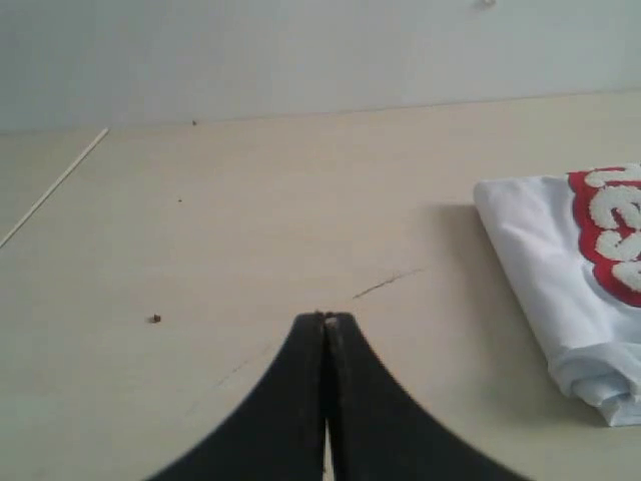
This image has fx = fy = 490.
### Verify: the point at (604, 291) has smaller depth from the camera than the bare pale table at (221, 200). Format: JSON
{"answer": true}

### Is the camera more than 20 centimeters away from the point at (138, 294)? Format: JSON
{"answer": true}

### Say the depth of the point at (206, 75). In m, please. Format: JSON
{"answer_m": 0.634}

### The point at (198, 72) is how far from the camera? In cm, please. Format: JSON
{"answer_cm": 63.0}

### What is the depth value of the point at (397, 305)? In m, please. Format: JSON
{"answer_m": 0.363}

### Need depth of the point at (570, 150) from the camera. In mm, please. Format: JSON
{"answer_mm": 523}

